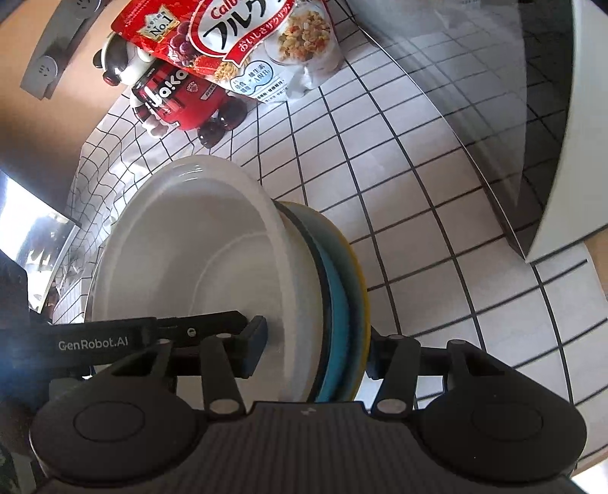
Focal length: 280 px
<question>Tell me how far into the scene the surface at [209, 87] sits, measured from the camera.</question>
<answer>I'd say 31.6 cm.</answer>
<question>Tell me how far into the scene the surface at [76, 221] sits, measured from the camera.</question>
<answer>I'd say 46.4 cm.</answer>
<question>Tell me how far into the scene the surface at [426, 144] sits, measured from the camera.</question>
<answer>I'd say 20.2 cm.</answer>
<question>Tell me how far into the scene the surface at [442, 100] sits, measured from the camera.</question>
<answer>I'd say 20.4 cm.</answer>
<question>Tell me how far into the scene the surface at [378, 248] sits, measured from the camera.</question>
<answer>I'd say 19.6 cm.</answer>
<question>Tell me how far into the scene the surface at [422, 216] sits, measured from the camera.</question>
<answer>I'd say 18.5 cm.</answer>
